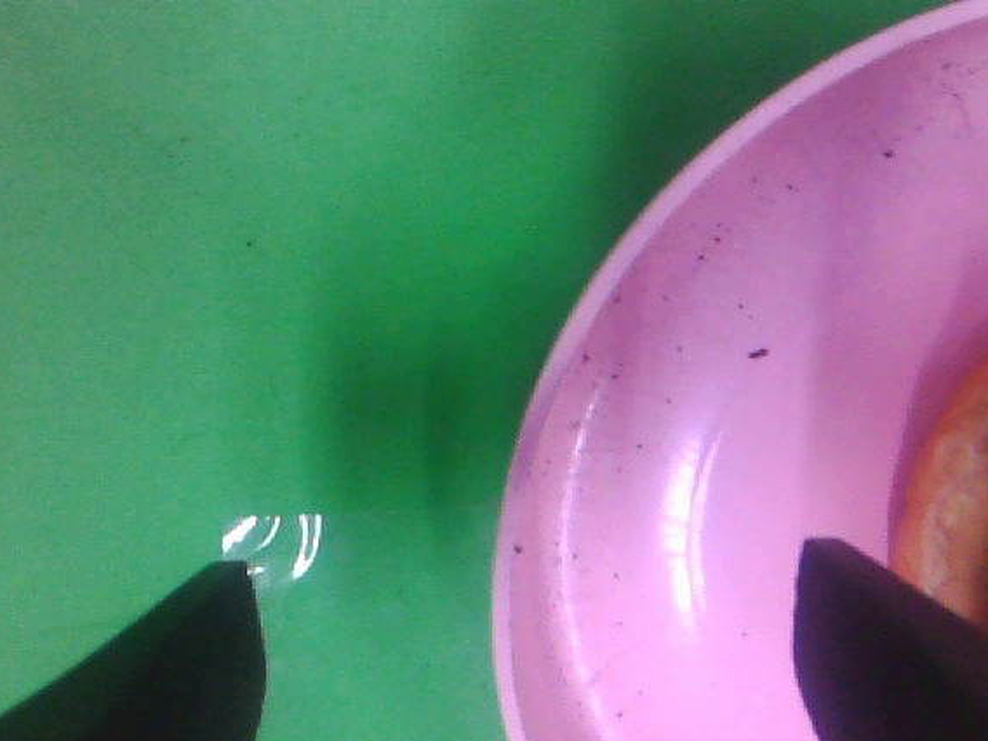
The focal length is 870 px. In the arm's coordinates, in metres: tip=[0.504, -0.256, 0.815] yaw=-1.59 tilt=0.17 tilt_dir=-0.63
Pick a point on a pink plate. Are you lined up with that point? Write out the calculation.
Pink plate: pixel (701, 437)
Going straight down, the gripper lands at: (480, 483)
Gap right in the image ≈ 0.043 m
Gap up in the image ≈ 0.011 m
Image right, in the arm's axes = (cos(yaw), sin(yaw)) = (cos(-1.59), sin(-1.59)) = (-0.019, -1.000)
Image up, in the arm's axes = (-sin(yaw), cos(yaw)) = (1.000, -0.019)
Move = gap right × image right + gap up × image up = 0.043 × (-0.019, -1.000) + 0.011 × (1.000, -0.019) = (0.010, -0.043) m
Target = tip + move = (0.504, -0.256) + (0.010, -0.043) = (0.514, -0.299) m
Length of the move = √(0.010² + (-0.043)²) = 0.044 m
Lined up (within 0.02 m)? 0.044 ≥ 0.02, so no
